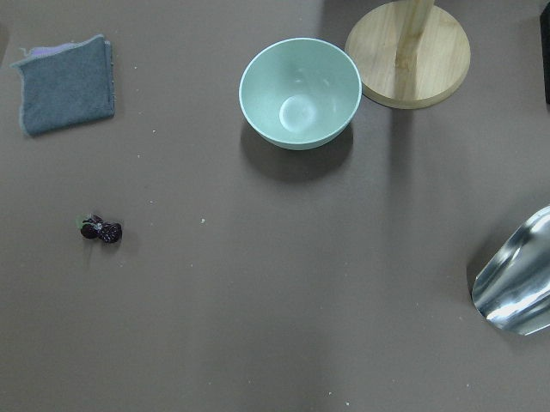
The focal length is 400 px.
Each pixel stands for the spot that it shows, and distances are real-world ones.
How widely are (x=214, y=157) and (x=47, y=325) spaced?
10.61 inches

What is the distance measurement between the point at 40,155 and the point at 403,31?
471 mm

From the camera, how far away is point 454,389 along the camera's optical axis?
0.39 metres

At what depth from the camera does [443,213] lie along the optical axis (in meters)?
0.44

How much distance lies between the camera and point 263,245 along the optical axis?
448 millimetres

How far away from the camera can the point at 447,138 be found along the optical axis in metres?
0.46

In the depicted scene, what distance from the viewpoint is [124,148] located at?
0.50 metres

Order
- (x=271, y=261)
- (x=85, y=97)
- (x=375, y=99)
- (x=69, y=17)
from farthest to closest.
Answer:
(x=69, y=17), (x=85, y=97), (x=375, y=99), (x=271, y=261)

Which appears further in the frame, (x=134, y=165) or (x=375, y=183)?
(x=134, y=165)

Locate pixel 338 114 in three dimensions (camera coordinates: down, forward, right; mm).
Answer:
(-105, 461, 72)

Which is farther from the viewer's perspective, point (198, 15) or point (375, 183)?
point (198, 15)

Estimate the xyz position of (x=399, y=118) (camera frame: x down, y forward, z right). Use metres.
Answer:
(-0.104, 0.475, 0.147)

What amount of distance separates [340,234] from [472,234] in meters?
0.14

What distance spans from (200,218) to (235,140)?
0.10 m

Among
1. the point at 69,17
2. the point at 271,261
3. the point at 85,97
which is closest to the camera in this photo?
the point at 271,261

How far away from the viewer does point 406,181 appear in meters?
0.45

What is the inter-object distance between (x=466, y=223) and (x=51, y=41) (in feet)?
1.97

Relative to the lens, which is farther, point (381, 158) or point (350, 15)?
point (350, 15)

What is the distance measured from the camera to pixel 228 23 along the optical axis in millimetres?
540

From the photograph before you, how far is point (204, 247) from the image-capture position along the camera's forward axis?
454 millimetres

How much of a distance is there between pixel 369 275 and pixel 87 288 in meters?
0.32

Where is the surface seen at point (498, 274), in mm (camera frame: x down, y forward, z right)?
(68, 390, 219)

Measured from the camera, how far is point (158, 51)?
21.23 inches
